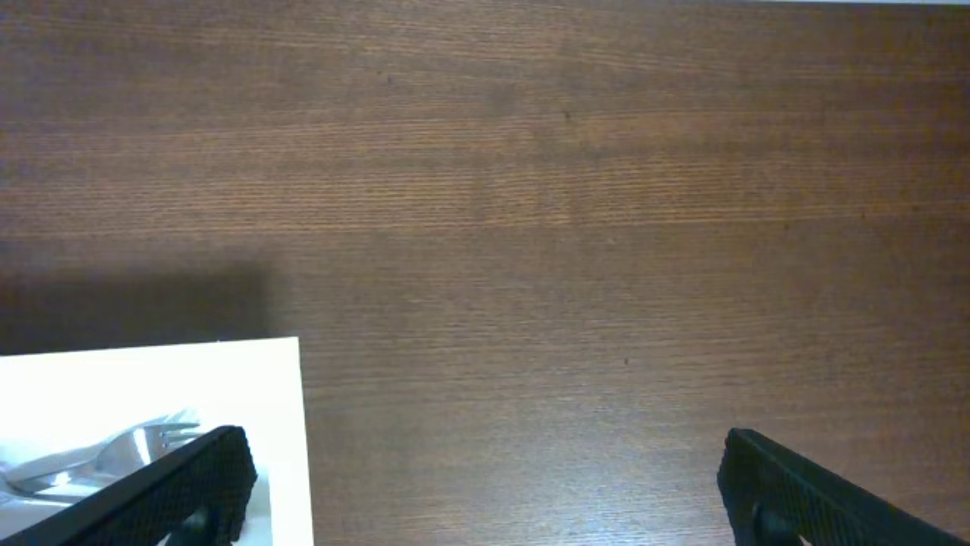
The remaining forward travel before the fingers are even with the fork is 12.5cm.
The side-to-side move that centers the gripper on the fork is 21.1cm to the left.
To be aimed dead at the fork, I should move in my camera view down.
